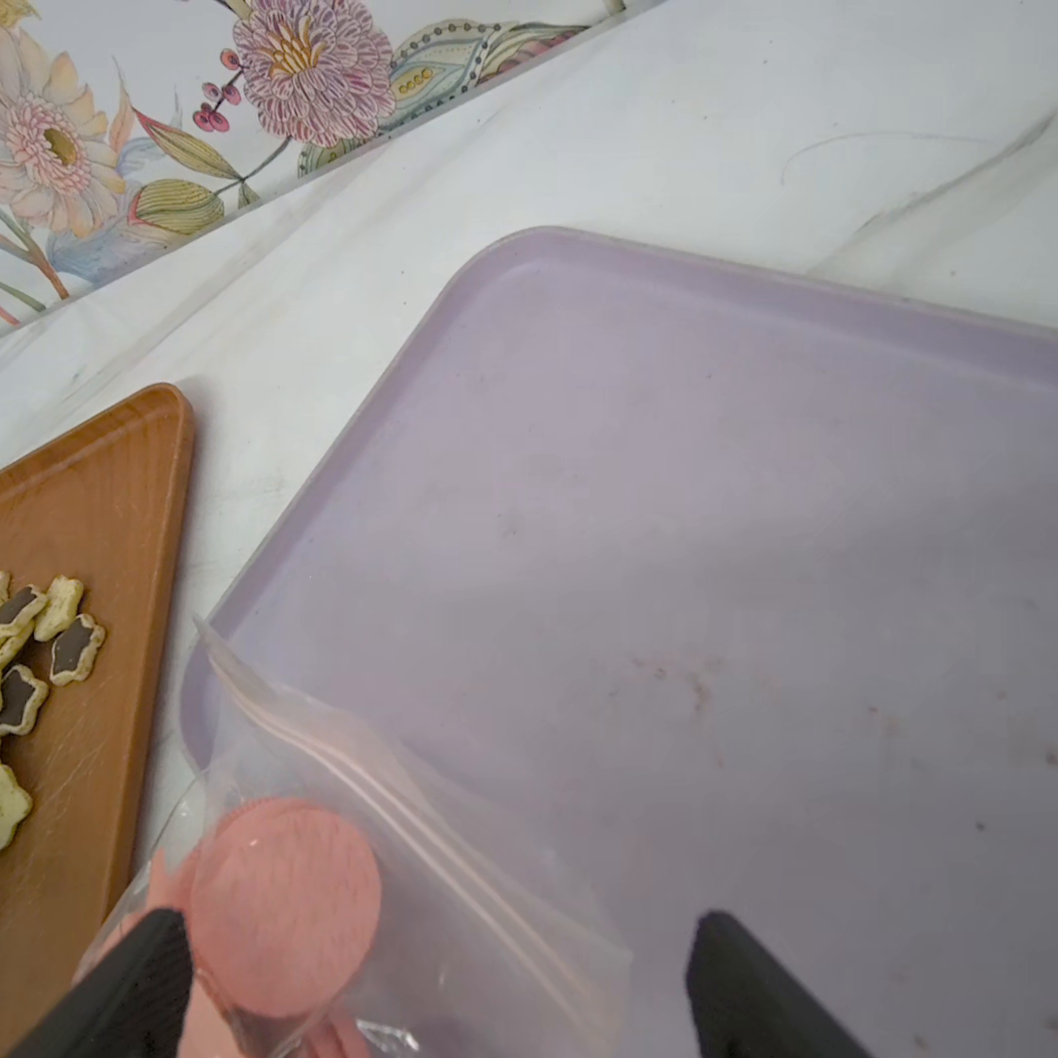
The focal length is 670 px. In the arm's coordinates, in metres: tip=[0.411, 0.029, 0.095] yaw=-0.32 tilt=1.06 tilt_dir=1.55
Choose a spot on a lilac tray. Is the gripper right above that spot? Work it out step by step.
Lilac tray: at (912, 624)
Where the gripper would land: (597, 974)
Error right in the image: about 0.080 m
Error up in the image: about 0.063 m
Image right, in the arm's axes = (cos(yaw), sin(yaw)) = (cos(-0.32), sin(-0.32)) = (0.949, -0.315)
Image up, in the arm's axes = (-sin(yaw), cos(yaw)) = (0.315, 0.949)
Move = error right * image right + error up * image up = 0.080 * (0.949, -0.315) + 0.063 * (0.315, 0.949) = (0.096, 0.035) m
Goal = tip + move = (0.411, 0.029) + (0.096, 0.035) = (0.507, 0.064) m
Length of the move = sqrt(0.096^2 + 0.035^2) = 0.102 m
Lined up (within 0.02 m)? 0.102 >= 0.02, so no
